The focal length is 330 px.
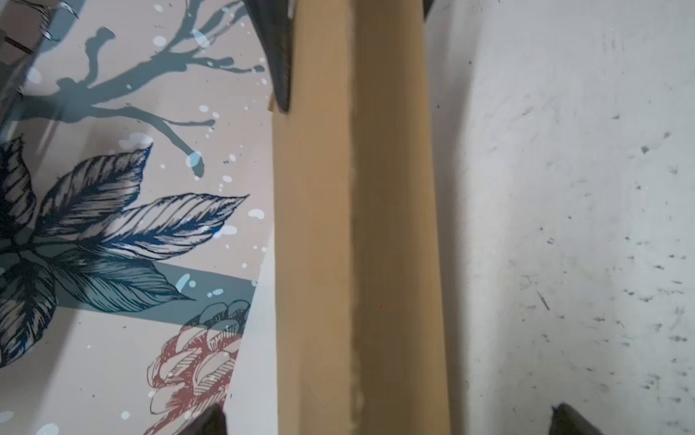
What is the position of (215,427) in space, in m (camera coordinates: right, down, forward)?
(-0.035, 0.053, 0.093)

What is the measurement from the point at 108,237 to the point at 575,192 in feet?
2.001

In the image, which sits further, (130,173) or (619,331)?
(130,173)

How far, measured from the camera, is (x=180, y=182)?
60.1 centimetres

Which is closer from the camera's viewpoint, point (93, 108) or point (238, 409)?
point (238, 409)

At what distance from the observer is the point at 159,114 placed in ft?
1.958

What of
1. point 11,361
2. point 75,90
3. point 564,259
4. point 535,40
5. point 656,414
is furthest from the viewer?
point 75,90

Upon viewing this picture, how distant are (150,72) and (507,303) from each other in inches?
25.08

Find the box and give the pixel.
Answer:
[360, 247]

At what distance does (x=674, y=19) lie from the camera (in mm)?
157

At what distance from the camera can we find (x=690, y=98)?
0.462 feet

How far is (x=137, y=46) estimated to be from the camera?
0.587 meters

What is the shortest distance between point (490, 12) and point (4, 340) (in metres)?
0.677

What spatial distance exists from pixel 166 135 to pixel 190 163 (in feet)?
0.175

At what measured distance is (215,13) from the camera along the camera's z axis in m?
0.650

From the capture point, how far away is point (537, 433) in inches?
6.04

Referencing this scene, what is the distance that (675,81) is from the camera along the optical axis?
0.148 metres

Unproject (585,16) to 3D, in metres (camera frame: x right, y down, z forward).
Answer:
(0.154, -0.121, 0.203)
